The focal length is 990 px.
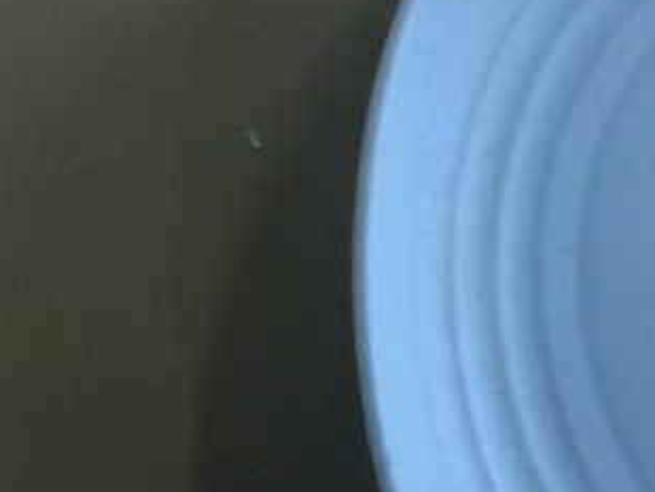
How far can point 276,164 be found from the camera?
0.17 m

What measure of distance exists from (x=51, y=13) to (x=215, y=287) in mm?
52

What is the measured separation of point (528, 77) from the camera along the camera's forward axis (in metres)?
0.17

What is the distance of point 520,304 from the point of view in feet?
0.54

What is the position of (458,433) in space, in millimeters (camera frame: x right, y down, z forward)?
(20, 29, 153)

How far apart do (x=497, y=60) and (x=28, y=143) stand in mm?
77

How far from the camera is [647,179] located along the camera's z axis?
0.18 m

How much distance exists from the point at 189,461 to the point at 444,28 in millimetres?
78

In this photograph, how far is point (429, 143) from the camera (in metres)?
0.15

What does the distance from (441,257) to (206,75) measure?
1.96 inches

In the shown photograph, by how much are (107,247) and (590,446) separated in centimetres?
8.6

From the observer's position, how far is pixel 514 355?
164 mm

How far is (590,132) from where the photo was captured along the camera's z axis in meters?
0.17

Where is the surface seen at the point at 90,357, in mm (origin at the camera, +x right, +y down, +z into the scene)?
(-36, 17, 159)

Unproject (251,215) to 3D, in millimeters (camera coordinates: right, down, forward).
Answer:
(-12, -5, 165)

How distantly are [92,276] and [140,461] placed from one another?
0.096 ft

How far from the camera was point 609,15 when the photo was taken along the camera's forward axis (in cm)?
17.6

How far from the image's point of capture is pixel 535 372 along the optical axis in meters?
0.17
